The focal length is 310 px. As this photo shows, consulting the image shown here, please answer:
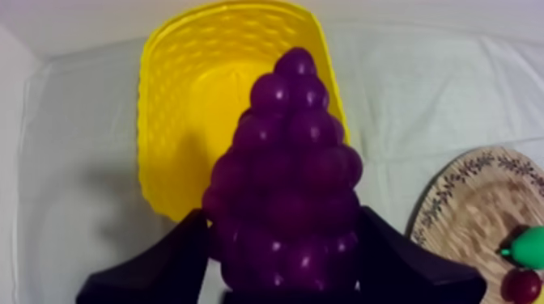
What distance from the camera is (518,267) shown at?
335 mm

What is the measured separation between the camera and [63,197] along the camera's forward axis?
0.369 metres

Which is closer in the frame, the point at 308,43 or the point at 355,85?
the point at 308,43

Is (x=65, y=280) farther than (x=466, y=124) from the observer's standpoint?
No

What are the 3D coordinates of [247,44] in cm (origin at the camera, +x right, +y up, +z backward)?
(-3.2, 14.1, -38.7)

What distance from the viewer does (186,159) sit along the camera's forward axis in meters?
0.365

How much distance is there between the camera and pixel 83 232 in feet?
1.172

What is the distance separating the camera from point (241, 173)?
119 millimetres

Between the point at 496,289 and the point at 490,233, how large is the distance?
0.086 meters

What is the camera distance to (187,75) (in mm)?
390

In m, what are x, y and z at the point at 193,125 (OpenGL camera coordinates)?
(-0.100, 0.036, -0.389)

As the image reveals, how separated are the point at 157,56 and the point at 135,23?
0.139m

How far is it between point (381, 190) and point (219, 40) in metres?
0.276

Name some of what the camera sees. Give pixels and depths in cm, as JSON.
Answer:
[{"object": "yellow woven basket", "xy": [174, 121], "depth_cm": 36.0}]

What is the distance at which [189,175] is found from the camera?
1.185 feet

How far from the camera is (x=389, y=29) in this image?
44.0cm

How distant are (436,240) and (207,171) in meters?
0.302
